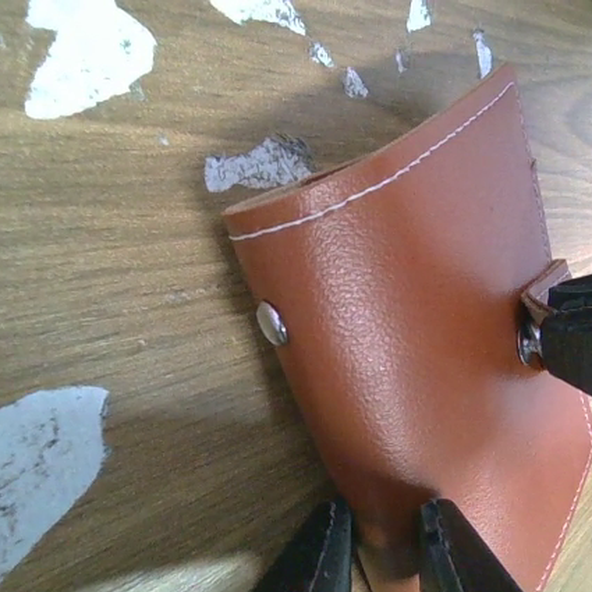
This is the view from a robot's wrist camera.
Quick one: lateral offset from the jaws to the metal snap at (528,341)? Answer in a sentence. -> The left/right gap between the gripper fingers and the metal snap at (528,341) measures 30 millimetres right.
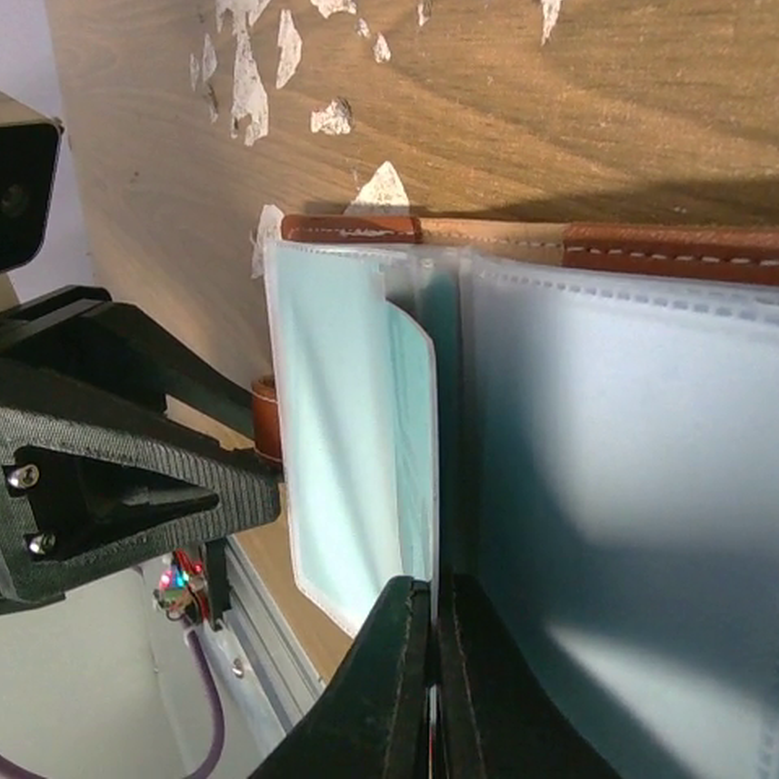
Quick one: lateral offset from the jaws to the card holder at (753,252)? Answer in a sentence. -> The left/right gap between the gripper fingers and the card holder at (753,252) measures 32 millimetres right.
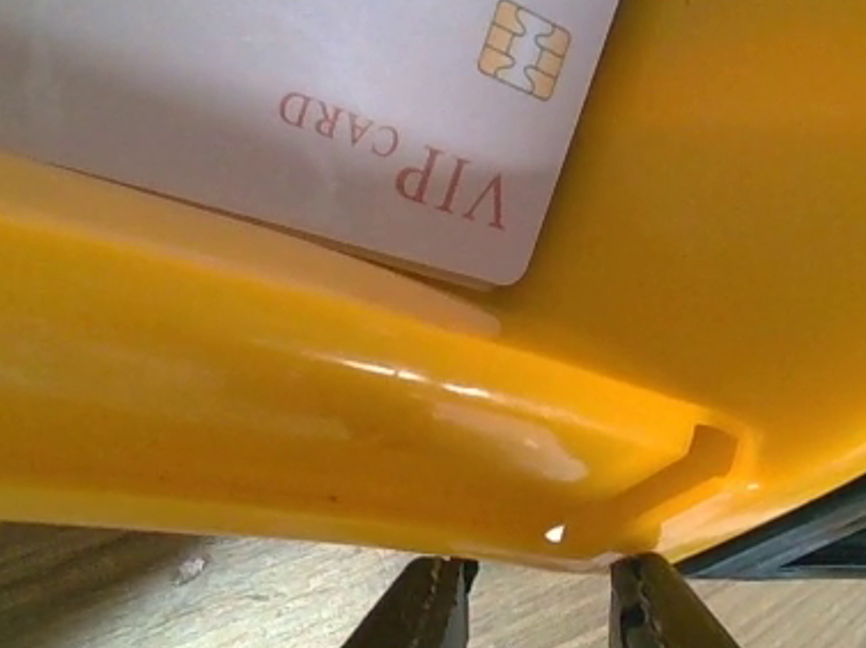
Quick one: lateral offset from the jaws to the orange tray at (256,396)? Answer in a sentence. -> The left/right gap between the gripper fingers and the orange tray at (256,396) measures 19 millimetres left.
